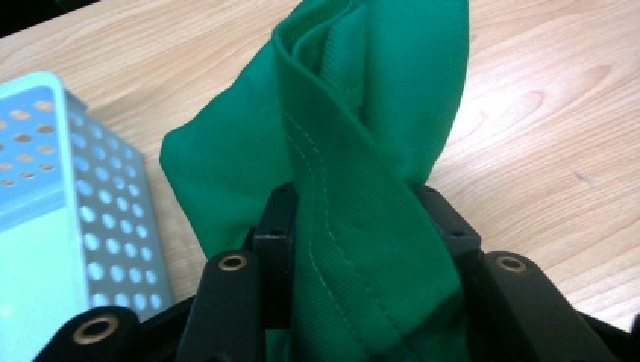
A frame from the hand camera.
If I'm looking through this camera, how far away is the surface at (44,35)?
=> Roughly 31.0 cm from the viewpoint.
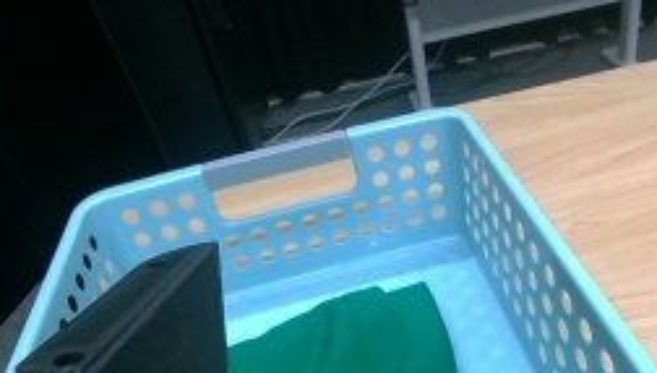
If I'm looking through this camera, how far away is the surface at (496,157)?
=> Roughly 26.3 cm from the viewpoint.
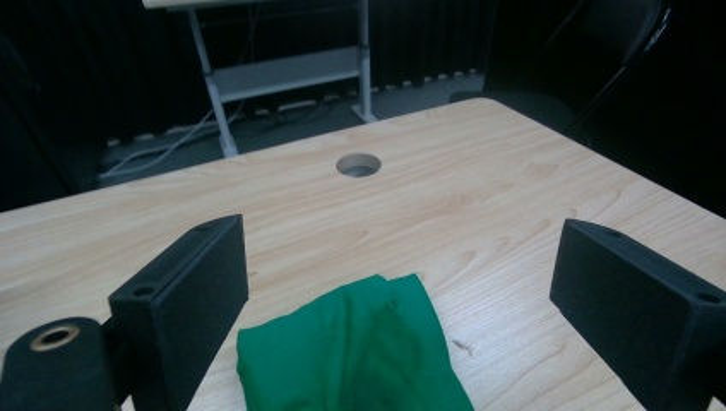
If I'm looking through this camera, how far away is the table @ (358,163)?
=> Roughly 41.6 cm from the viewpoint.
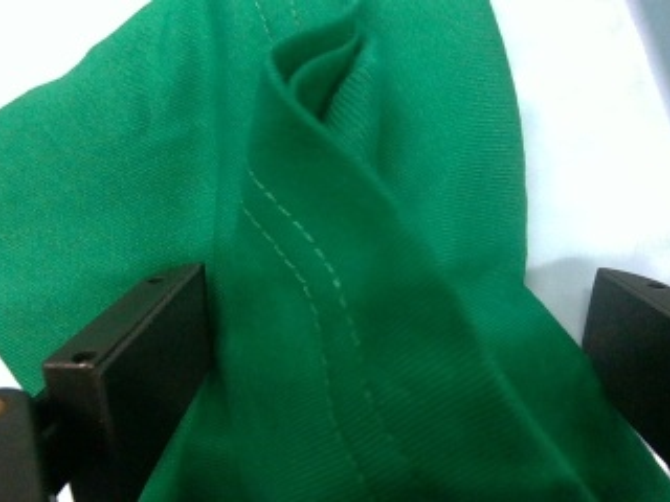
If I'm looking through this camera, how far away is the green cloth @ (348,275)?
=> Roughly 8.6 cm from the viewpoint.
